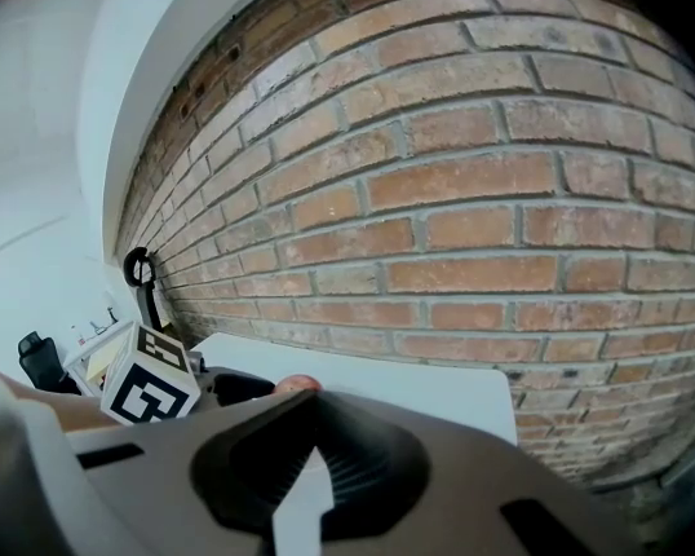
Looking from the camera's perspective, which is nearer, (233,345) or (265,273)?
(265,273)

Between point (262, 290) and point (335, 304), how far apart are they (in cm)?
17.1

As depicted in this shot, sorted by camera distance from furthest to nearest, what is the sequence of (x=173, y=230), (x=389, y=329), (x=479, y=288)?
(x=173, y=230), (x=389, y=329), (x=479, y=288)

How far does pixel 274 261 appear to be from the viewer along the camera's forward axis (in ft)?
1.14

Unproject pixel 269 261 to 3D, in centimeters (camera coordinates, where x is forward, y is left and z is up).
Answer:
(35.3, 14.8, 3.3)

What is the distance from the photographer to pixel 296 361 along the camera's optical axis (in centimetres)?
37.4

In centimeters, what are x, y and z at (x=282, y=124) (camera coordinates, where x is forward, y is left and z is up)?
(24.2, 9.0, 22.9)

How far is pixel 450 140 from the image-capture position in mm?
184

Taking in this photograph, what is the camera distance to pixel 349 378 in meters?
0.31

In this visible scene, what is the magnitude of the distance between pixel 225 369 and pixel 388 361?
0.864ft

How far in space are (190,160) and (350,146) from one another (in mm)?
390

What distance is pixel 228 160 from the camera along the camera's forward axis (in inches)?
11.81

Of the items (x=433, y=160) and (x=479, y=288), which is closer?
(x=433, y=160)

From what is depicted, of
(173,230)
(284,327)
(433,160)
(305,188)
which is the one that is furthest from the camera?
(173,230)

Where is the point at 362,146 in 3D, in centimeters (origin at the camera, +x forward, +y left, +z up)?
(22.2, -2.1, 16.2)

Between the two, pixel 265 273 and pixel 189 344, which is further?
pixel 189 344

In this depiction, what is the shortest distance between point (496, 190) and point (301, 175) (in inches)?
9.79

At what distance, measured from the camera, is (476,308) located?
238mm

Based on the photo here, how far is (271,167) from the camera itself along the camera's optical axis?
0.907ft

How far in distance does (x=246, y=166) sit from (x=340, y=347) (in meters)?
0.38

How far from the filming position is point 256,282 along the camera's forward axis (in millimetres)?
390

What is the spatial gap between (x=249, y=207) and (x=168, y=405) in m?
0.32

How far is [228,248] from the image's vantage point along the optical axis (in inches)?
15.27
